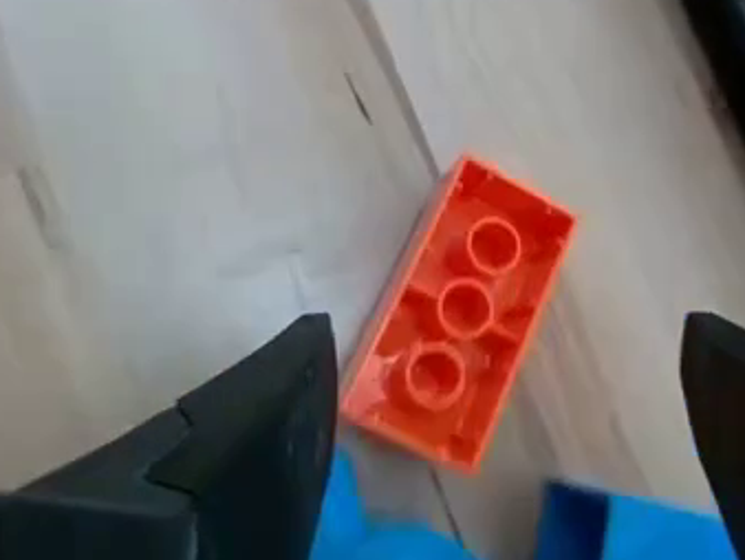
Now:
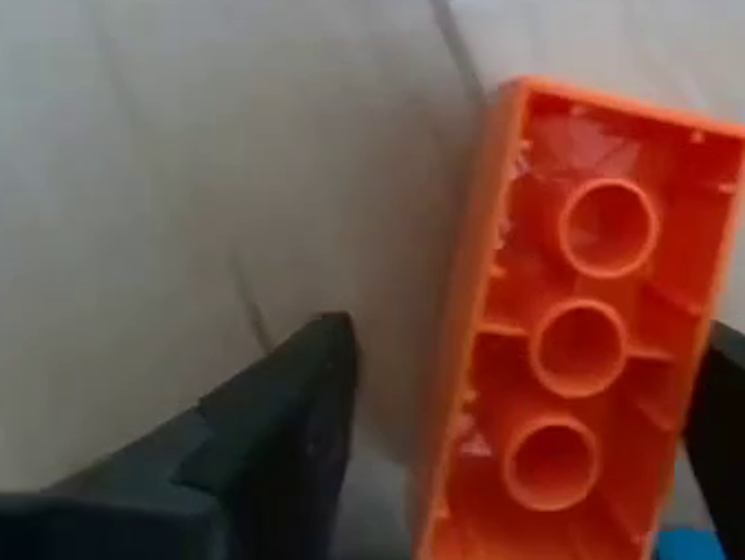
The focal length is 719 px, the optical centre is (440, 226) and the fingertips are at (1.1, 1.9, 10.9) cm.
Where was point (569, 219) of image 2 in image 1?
[473, 234]
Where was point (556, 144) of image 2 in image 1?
[475, 194]
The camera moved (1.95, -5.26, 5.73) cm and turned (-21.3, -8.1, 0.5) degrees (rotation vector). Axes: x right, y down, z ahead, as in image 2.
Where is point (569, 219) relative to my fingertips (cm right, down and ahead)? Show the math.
In image 1: (473, 234)
Lens distortion: small
With the camera's turn undone = (473, 234) rotated by (21.3, 8.1, -0.5) degrees = (582, -49)
Shift in y = -49 - 219 = -268 px
Pixels from centre = -49 - 226 = -275 px
Depth = (focal length * move down - pixels from centre * move ahead) / shift = (719 * (-5.26) - (-275) * 5.73) / (-268) = (-3781.94 - (-1575.75)) / (-268) = -2206.19 / (-268) = 8.2 cm
Right of the camera = (x - centre x) * depth / focal length = (569 - 440) * 8.2 / 719 = 1.5 cm
Down from the camera = (y - centre y) * depth / focal length = (219 - 226) * 8.2 / 719 = -0.1 cm
From the fingertips = (right, down, depth) - fingertips = (1.5, -0.1, 8.2) - (1.1, 1.9, 10.9) = (0.4, -2.0, -2.7) cm
Between the fingers? no
